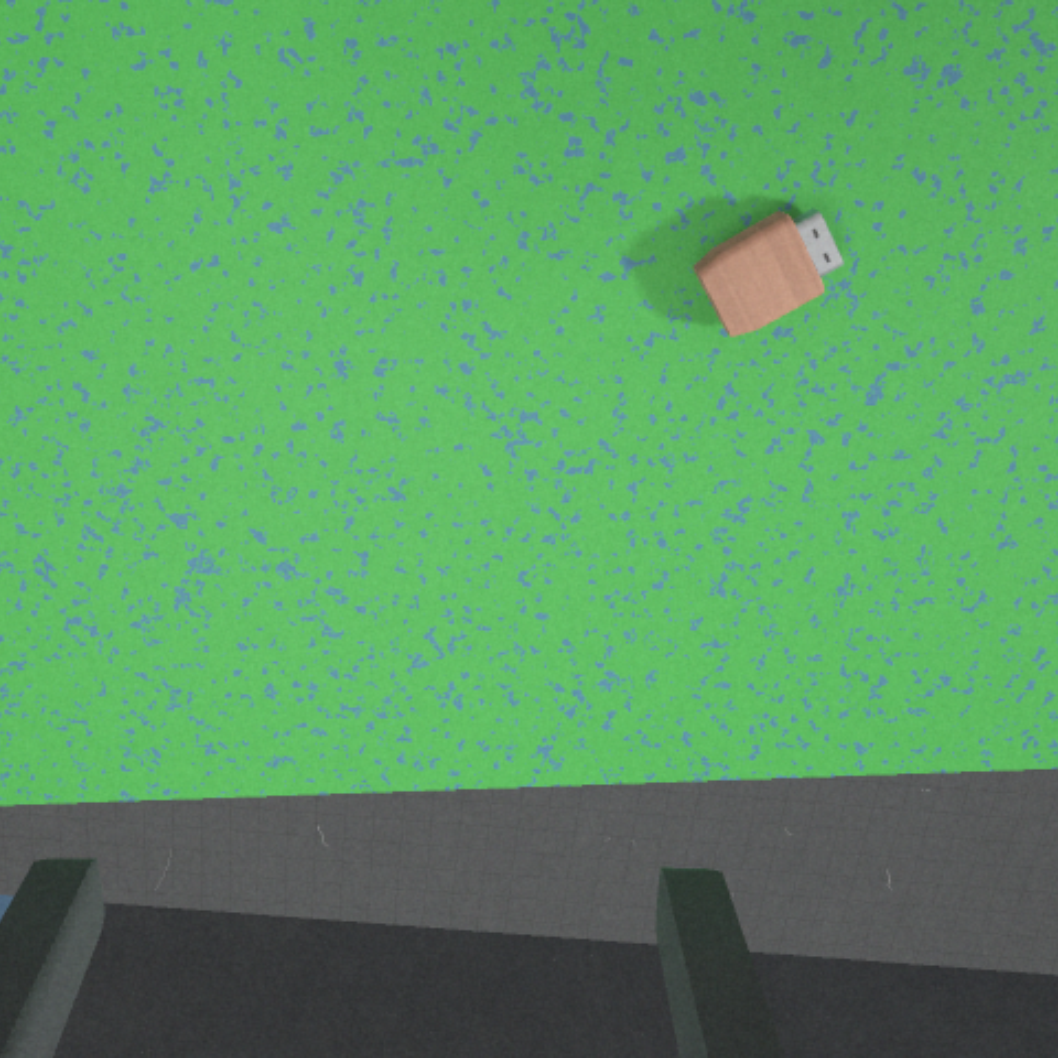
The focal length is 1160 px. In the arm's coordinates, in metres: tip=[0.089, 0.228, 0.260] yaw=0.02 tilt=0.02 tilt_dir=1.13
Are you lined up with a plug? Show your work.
Plug: at (768, 270)
Going straight down, the gripper lands at: (422, 429)
Error right in the image ≈ 0.082 m
Error up in the image ≈ 0.043 m
Image right, in the arm's axes = (cos(yaw), sin(yaw)) = (cos(0.02), sin(0.02)) = (1.000, 0.020)
Image up, in the arm's axes = (-sin(yaw), cos(yaw)) = (-0.020, 1.000)
Move = error right · image right + error up · image up = 0.082 · (1.000, 0.020) + 0.043 · (-0.020, 1.000) = (0.081, 0.045) m
New position = tip + move = (0.089, 0.228) + (0.081, 0.045) = (0.170, 0.273) m
Distance to move = √(0.081² + 0.045²) = 0.093 m
Lined up (within 0.02 m)? 0.093 ≥ 0.02, so no
